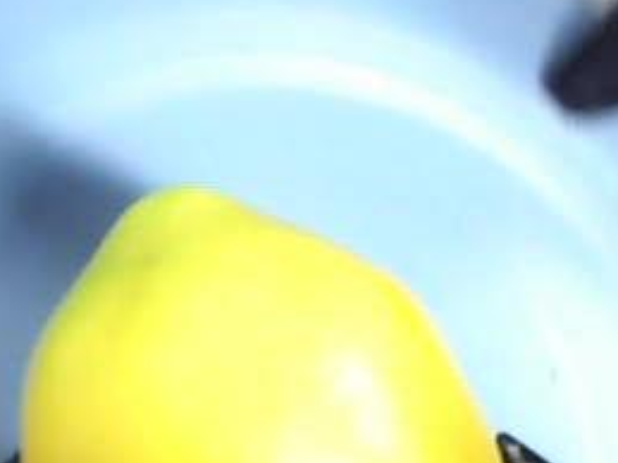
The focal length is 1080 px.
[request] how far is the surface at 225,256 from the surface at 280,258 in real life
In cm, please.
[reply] 0.6 cm.
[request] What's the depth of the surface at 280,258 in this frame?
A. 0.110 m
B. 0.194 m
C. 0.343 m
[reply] A
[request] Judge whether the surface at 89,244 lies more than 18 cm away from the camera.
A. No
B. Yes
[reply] B
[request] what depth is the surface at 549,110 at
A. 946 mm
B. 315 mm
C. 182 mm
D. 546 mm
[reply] B
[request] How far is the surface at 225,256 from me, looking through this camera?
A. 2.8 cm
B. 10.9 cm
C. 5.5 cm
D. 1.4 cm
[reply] B
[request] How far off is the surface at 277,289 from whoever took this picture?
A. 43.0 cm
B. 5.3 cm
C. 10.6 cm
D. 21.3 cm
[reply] C
